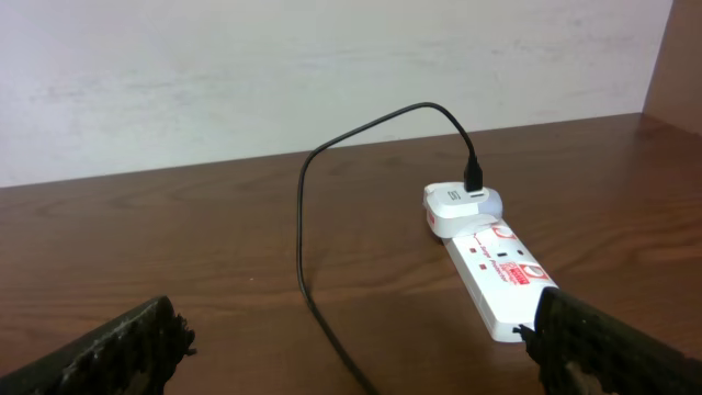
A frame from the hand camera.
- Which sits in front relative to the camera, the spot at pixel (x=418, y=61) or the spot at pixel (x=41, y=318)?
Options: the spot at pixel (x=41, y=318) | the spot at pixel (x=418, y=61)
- the spot at pixel (x=41, y=318)
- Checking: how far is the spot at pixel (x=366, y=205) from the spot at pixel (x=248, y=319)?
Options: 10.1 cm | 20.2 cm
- 20.2 cm
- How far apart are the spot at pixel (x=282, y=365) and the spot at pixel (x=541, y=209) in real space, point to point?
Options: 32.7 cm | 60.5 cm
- 32.7 cm
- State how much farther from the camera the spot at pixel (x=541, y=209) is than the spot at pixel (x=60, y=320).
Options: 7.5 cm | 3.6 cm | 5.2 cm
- 7.5 cm
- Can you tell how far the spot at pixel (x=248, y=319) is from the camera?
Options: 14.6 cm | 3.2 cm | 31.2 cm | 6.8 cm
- 31.2 cm
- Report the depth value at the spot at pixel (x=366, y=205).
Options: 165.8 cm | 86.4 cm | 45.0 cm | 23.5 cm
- 45.0 cm
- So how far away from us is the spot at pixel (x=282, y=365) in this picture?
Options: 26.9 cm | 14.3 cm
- 26.9 cm
